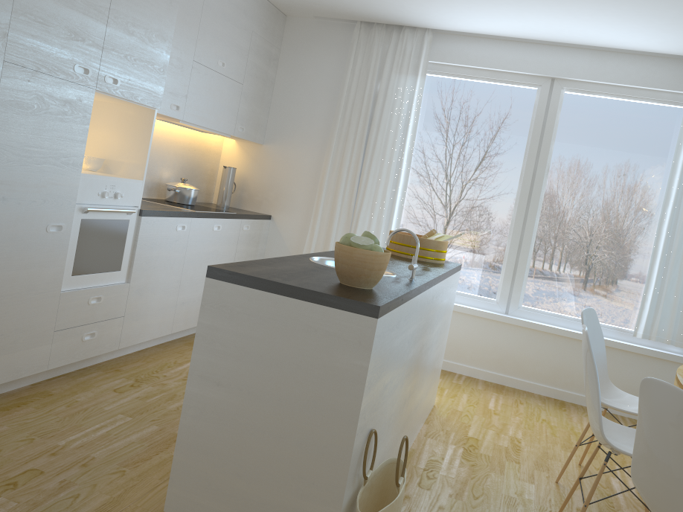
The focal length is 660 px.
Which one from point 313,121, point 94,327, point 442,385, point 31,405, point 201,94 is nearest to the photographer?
point 31,405

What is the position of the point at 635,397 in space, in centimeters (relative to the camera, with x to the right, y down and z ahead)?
(159, 76, 364)

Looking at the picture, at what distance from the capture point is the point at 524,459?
374cm

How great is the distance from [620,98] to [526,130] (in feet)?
2.41

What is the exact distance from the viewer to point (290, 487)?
215 cm

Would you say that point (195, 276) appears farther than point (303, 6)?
No

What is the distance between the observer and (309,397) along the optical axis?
2117 mm

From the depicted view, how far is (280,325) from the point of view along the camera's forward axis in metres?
2.14

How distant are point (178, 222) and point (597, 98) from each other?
3.32 metres

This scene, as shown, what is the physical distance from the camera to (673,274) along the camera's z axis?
4834mm

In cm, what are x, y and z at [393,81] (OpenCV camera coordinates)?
(43, -144, 537)

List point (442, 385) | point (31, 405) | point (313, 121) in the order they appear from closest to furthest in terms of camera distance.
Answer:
point (31, 405) < point (442, 385) < point (313, 121)

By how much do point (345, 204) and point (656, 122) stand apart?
2.50m

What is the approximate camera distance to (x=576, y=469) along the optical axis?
3.75 meters

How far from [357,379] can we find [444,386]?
3.00 meters

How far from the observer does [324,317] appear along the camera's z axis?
6.86 ft

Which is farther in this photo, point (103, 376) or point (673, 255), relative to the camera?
point (673, 255)

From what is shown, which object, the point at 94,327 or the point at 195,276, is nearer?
the point at 94,327

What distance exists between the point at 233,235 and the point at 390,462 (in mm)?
2967

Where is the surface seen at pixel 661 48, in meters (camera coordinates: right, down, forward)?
(2.30, -1.49, 4.68)

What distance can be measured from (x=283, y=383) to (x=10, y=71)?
1.79 meters

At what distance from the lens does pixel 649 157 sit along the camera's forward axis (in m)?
5.02

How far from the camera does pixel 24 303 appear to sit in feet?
10.2
